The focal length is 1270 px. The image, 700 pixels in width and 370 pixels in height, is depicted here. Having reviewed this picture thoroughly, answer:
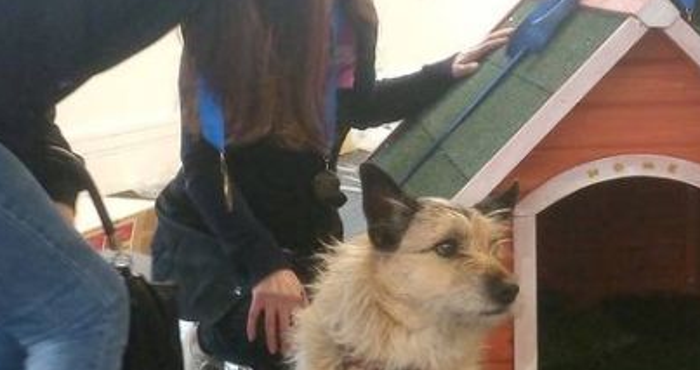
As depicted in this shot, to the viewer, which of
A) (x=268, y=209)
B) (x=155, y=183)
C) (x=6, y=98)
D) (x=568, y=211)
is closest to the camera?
(x=6, y=98)

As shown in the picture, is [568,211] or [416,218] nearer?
[416,218]

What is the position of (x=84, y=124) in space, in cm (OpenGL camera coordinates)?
(-103, 24, -506)

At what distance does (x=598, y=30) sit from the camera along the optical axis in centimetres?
220

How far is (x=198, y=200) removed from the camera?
227cm

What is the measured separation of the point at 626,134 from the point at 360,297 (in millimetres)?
626

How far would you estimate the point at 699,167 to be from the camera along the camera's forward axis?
2.21 meters

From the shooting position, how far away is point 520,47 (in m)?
2.41

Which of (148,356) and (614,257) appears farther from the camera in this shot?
(614,257)

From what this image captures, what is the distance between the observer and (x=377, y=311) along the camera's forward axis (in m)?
1.87

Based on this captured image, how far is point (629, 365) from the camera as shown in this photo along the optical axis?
255 centimetres

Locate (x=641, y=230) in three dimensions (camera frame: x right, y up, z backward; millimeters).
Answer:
(699, -109, -3005)

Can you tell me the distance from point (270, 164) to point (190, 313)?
34cm

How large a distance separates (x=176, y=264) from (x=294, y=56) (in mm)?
588

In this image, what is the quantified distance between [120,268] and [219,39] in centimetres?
39

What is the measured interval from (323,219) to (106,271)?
3.04ft

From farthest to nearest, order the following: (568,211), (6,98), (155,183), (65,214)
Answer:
(155,183), (568,211), (65,214), (6,98)

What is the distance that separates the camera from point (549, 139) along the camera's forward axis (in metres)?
2.19

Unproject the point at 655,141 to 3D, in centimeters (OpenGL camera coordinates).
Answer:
(54, 8, -221)

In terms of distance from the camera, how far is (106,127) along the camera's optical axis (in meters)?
5.13

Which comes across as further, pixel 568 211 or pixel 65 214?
pixel 568 211

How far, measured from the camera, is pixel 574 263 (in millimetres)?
2979

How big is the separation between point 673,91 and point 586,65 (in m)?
0.19
